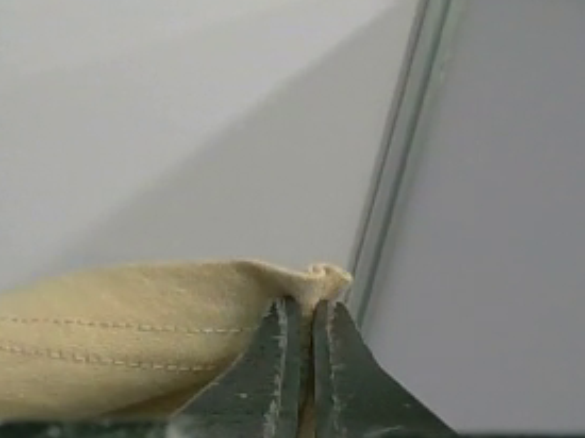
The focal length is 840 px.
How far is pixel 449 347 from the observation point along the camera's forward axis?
2.533 ft

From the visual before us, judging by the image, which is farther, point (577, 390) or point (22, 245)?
point (22, 245)

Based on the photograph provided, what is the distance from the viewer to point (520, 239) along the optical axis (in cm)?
69.1

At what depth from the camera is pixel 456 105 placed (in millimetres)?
812

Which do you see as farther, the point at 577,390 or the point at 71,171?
the point at 71,171

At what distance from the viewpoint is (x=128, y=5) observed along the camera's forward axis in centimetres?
76.4

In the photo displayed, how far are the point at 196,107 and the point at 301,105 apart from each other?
10.6 cm

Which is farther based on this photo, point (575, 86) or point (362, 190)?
point (362, 190)

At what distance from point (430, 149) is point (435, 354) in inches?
8.16

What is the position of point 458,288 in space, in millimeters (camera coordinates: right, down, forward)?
(154, 64, 773)

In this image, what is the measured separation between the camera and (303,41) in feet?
2.685

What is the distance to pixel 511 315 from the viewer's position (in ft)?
2.254

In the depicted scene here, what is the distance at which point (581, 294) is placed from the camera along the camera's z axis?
61.0cm

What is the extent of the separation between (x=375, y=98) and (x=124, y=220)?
28.3cm

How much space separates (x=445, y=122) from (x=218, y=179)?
235 mm

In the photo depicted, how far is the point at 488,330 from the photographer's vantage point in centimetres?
71.8

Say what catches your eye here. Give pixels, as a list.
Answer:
- tan t-shirt (28, 341)

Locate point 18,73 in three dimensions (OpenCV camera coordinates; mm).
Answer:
(-248, -132, 754)
